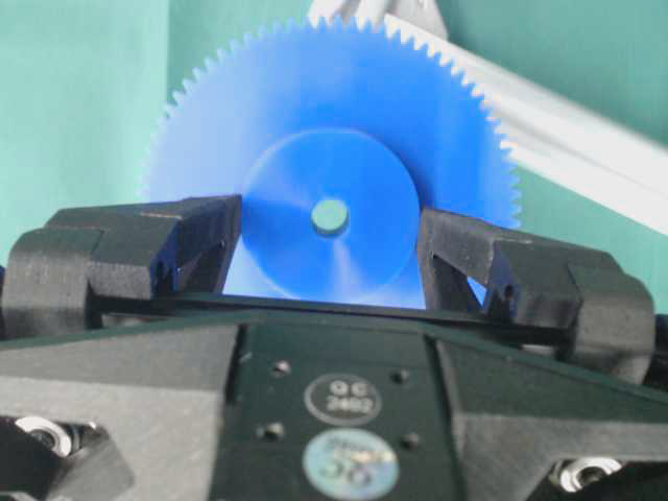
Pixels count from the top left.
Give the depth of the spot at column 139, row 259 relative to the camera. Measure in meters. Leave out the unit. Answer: 0.117
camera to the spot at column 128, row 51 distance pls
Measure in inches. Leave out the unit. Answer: 11.6
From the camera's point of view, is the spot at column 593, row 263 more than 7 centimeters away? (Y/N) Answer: Y
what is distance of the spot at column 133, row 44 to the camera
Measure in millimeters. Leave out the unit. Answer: 293
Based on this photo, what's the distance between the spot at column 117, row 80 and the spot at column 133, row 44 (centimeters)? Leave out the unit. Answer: 1.7
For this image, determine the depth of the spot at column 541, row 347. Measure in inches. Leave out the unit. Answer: 4.9
